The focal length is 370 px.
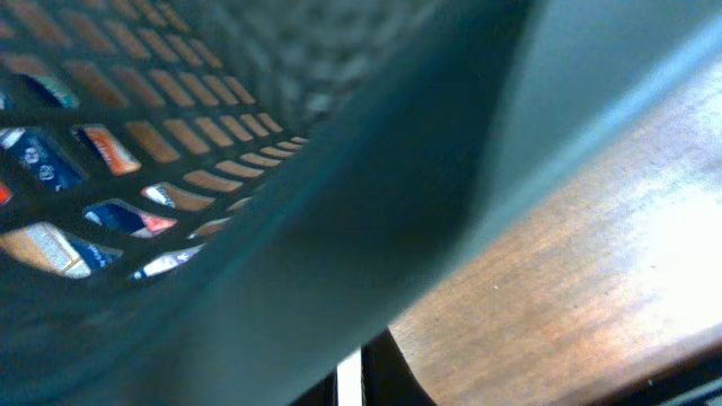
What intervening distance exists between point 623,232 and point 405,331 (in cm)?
19.6

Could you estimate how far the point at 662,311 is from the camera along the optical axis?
0.293 meters

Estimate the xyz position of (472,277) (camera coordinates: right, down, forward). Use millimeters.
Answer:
(94, 63, 314)

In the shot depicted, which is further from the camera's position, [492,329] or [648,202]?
[492,329]

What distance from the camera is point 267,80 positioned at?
0.922ft

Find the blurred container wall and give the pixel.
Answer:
(340, 203)

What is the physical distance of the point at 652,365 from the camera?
11.92 inches

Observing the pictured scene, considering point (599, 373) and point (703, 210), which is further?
point (599, 373)

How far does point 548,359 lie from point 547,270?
0.271 feet

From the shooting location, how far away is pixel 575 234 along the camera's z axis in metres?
0.292

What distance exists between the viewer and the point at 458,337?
32.7 cm

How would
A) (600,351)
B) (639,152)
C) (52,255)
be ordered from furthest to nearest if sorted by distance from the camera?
(52,255) > (600,351) > (639,152)

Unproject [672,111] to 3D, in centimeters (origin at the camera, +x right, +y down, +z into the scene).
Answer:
(22.5, -6.7, 26.4)

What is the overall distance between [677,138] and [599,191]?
0.063 m

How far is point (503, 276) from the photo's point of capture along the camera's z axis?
30.9 cm

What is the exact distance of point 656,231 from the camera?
282mm

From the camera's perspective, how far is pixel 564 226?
29.2 centimetres

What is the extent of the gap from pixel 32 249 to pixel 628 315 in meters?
0.540
